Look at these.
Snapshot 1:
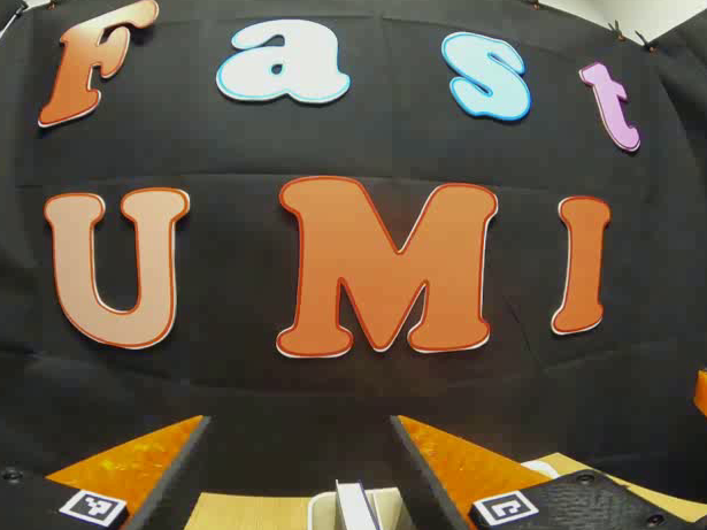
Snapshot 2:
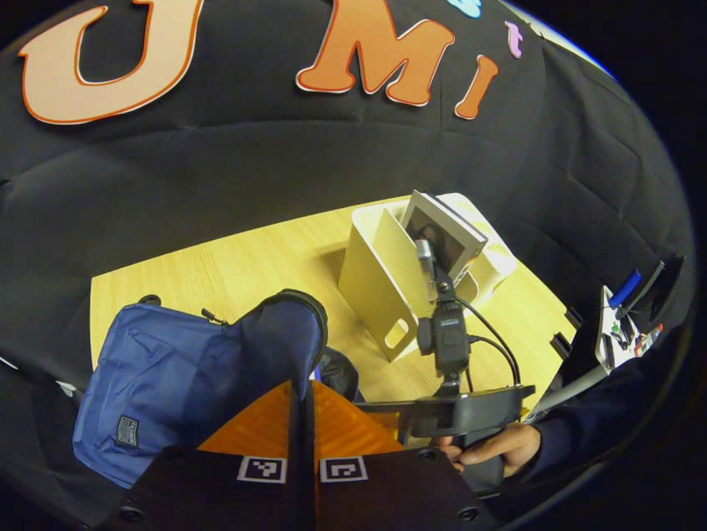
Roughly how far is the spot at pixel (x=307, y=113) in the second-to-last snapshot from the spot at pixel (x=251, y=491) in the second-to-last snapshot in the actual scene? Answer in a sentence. The Euclidean distance from the spot at pixel (x=307, y=113) in the second-to-last snapshot to the spot at pixel (x=251, y=491) in the second-to-last snapshot measures 89.7 centimetres.
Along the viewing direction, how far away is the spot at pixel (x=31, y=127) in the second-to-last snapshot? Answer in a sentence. The spot at pixel (x=31, y=127) in the second-to-last snapshot has a depth from the camera of 51.4 centimetres.
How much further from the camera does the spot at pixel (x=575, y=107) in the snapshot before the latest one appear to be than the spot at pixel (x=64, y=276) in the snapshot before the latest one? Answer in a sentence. Along the optical axis, the spot at pixel (x=575, y=107) in the snapshot before the latest one is offset behind the spot at pixel (x=64, y=276) in the snapshot before the latest one by 15.5 centimetres.
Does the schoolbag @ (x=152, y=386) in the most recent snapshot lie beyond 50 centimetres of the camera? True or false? False.
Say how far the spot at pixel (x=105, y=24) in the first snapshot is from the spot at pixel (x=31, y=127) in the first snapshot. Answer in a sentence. Between the spot at pixel (x=105, y=24) in the first snapshot and the spot at pixel (x=31, y=127) in the first snapshot, the distance is 32.8 centimetres.
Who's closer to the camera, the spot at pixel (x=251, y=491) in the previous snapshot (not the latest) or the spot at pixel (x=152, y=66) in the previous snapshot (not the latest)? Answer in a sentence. Between the spot at pixel (x=251, y=491) in the previous snapshot (not the latest) and the spot at pixel (x=152, y=66) in the previous snapshot (not the latest), the one closer to the camera is the spot at pixel (x=152, y=66) in the previous snapshot (not the latest).
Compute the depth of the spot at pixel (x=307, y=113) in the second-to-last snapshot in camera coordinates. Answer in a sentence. The spot at pixel (x=307, y=113) in the second-to-last snapshot lies at roughly 61.4 centimetres from the camera.
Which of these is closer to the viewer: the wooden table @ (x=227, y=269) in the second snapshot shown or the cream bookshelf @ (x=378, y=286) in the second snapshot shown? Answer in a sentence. Between the cream bookshelf @ (x=378, y=286) in the second snapshot shown and the wooden table @ (x=227, y=269) in the second snapshot shown, the nearer to the camera turns out to be the cream bookshelf.
